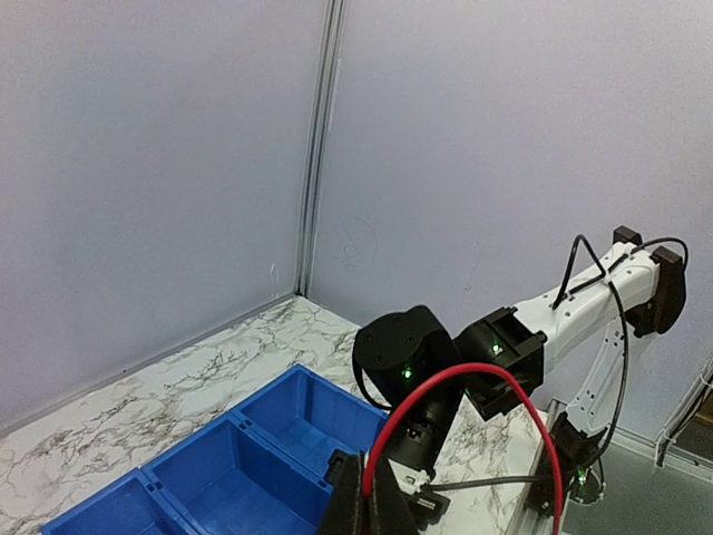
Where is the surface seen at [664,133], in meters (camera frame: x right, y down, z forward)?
(0.541, -0.255, 0.492)

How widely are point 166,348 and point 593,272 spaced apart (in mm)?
787

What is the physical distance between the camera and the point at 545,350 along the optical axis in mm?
306

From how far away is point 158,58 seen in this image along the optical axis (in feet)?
1.630

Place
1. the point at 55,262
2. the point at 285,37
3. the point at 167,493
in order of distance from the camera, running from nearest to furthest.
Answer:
the point at 167,493
the point at 55,262
the point at 285,37

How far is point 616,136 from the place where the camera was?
1.794ft

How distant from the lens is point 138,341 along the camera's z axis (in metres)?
0.664

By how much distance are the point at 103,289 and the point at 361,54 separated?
2.435 ft

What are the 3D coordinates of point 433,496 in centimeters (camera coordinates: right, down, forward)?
(5.5, 17.3, 25.6)

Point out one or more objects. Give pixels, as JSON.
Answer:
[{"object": "red cable", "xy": [469, 369]}]

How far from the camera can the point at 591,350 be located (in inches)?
26.73

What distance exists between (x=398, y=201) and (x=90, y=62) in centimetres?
67.6

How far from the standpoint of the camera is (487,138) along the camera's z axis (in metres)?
0.688

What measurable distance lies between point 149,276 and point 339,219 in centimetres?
48.4

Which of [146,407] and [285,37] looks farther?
[285,37]

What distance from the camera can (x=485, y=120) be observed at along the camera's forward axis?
68.0cm

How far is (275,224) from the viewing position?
0.902 metres

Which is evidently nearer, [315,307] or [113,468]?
[113,468]
